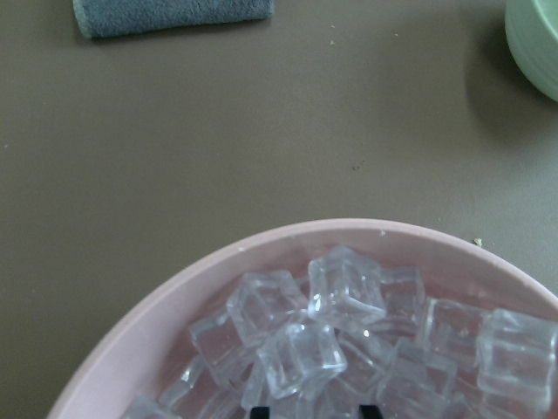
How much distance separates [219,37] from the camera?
0.264 m

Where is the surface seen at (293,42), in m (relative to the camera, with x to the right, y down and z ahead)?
(0.009, -0.110, 0.268)

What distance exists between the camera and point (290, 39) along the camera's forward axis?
26.8 centimetres

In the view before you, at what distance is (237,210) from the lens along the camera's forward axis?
0.234m

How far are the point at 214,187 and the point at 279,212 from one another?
41 mm

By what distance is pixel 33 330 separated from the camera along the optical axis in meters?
0.207

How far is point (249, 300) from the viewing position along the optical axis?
0.153 metres

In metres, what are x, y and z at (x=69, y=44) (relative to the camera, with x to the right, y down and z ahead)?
(-0.132, -0.102, 0.252)

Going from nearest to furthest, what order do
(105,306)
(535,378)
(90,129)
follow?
(535,378), (105,306), (90,129)

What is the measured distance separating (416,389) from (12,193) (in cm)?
22.7

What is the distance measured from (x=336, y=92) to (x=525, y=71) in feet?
0.389

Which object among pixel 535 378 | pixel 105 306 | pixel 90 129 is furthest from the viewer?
pixel 90 129

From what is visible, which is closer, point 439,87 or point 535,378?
point 535,378

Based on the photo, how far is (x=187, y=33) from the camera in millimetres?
262

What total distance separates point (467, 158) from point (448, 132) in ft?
0.068

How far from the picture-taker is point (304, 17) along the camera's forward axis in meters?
0.274

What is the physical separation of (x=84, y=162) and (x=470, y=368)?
0.219 meters

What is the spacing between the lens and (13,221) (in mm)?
220

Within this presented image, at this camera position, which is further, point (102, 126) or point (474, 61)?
point (474, 61)

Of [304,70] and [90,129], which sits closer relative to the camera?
[90,129]

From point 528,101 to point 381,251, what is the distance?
20.4 cm

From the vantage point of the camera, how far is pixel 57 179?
229 mm

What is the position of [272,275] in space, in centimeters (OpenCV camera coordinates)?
(-0.3, 2.6, 15.3)
